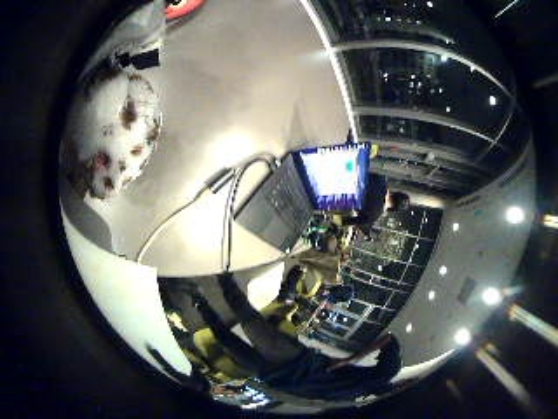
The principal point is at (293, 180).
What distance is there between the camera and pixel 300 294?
196.8 centimetres

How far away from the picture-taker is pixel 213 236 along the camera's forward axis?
0.785 feet

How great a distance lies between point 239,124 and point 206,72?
0.126 metres

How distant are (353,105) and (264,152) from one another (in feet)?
8.294

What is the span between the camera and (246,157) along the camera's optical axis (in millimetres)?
284

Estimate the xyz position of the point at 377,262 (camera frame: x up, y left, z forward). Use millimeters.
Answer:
(-3154, -2917, 3585)

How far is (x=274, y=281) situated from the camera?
108.1 cm

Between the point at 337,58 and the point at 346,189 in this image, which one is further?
the point at 337,58

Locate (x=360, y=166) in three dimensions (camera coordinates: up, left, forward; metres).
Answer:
(0.023, -0.198, 0.377)

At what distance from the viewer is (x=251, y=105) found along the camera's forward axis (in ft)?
0.865

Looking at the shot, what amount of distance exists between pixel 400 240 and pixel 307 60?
5.500 m

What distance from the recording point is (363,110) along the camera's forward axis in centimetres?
214.1

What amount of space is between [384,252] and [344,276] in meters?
1.717

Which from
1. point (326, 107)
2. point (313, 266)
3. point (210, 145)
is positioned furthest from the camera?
point (313, 266)

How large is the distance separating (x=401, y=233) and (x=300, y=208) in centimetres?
518.0

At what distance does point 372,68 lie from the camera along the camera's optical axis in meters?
2.364

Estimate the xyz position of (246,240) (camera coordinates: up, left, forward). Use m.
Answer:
(-0.180, 0.134, 0.321)

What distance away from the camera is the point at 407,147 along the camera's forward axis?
7.474ft

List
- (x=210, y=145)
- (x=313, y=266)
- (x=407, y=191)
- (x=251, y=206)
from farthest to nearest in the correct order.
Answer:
(x=407, y=191)
(x=313, y=266)
(x=251, y=206)
(x=210, y=145)

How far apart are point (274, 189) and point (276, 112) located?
20.8 cm

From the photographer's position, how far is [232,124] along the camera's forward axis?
0.787ft

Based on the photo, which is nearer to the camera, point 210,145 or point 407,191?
point 210,145

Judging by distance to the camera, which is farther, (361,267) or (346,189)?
(361,267)
